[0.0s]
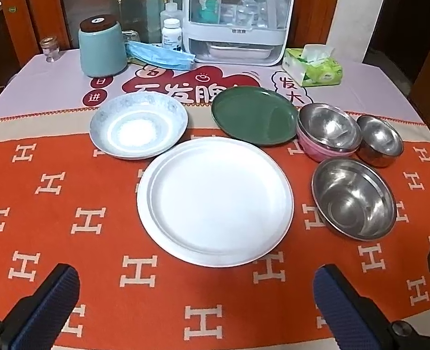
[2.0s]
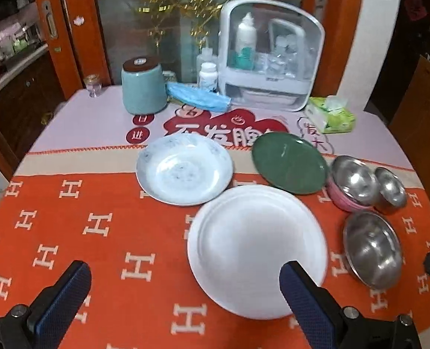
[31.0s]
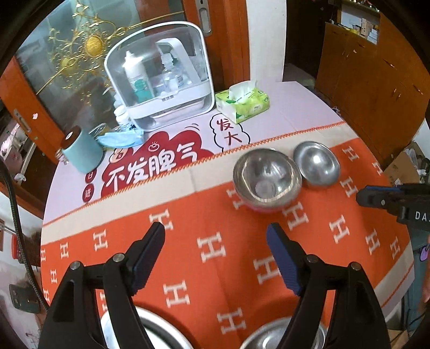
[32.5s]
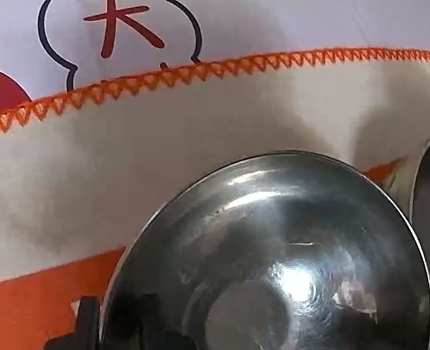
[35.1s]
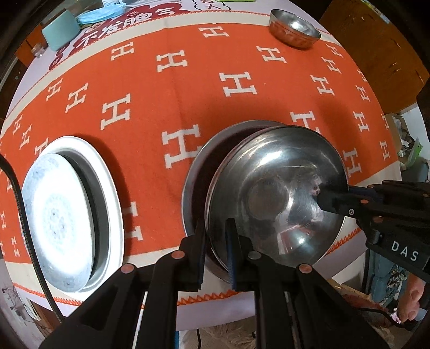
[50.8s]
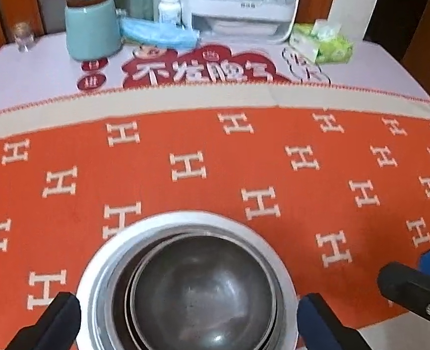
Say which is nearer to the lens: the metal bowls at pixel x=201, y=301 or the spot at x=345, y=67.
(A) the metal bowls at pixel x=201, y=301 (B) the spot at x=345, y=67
(A)
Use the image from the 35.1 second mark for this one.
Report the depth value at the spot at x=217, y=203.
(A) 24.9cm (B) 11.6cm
(B)
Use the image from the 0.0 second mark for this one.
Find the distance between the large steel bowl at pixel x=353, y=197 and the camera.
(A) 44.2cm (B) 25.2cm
(A)
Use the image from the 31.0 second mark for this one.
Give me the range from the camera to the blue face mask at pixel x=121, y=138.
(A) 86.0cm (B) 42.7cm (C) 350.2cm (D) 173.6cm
(B)
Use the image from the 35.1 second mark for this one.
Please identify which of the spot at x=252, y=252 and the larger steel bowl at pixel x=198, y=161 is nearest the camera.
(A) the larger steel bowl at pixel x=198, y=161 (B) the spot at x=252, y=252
(B)
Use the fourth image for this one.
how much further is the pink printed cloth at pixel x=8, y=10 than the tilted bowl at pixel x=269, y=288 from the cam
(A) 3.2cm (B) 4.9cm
(A)
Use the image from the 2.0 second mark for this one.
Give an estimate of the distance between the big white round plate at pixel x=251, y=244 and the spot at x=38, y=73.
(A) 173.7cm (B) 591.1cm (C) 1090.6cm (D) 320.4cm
(A)
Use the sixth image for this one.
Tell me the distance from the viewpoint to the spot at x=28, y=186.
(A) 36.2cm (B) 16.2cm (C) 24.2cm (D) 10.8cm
(A)
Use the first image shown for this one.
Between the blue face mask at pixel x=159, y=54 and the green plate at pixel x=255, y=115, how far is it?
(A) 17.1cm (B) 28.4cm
(B)
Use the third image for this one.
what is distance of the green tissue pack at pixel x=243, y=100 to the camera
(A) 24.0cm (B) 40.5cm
(B)
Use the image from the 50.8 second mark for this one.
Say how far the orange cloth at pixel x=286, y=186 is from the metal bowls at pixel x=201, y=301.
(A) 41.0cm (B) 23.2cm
(B)
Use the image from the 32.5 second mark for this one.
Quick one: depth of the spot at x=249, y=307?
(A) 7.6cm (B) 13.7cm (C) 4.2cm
(B)
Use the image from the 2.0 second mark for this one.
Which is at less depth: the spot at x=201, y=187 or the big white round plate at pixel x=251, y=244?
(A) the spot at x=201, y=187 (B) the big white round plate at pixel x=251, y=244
(B)
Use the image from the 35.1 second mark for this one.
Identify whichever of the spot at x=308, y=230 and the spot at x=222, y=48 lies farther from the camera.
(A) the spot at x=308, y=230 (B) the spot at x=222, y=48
(B)
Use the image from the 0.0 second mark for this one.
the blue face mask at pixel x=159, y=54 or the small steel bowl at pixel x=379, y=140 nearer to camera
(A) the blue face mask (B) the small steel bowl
(B)
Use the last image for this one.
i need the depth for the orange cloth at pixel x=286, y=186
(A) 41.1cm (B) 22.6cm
(A)
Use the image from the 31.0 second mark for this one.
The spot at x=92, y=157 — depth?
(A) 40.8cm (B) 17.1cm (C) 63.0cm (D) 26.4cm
(A)
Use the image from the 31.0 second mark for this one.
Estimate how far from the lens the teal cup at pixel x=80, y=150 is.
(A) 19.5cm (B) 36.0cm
(B)
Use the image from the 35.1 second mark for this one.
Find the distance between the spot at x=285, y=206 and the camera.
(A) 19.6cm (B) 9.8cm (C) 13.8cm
(C)
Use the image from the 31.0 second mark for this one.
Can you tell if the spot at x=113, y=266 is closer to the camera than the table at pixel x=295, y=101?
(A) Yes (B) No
(A)
